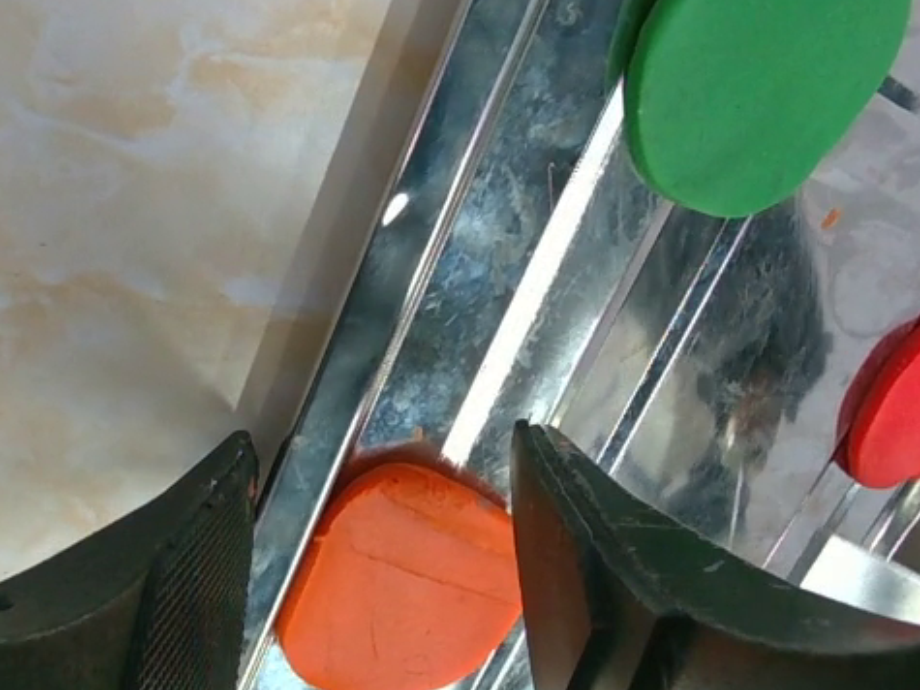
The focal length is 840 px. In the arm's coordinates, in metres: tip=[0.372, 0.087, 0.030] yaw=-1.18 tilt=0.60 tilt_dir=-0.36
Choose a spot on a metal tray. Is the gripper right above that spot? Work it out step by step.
Metal tray: at (580, 309)
Spot straight below the gripper: (369, 414)
Gap right in the image ≈ 0.047 m
Gap up in the image ≈ 0.013 m
Image right, in the arm's axes = (cos(yaw), sin(yaw)) = (cos(-1.18), sin(-1.18)) = (0.381, -0.925)
Image up, in the arm's axes = (-sin(yaw), cos(yaw)) = (0.925, 0.381)
Move = gap right × image right + gap up × image up = 0.047 × (0.381, -0.925) + 0.013 × (0.925, 0.381) = (0.030, -0.039) m
Goal = tip + move = (0.372, 0.087) + (0.030, -0.039) = (0.402, 0.048) m
Length of the move = √(0.030² + (-0.039)²) = 0.049 m
Lined up (within 0.02 m)? 0.049 ≥ 0.02, so no
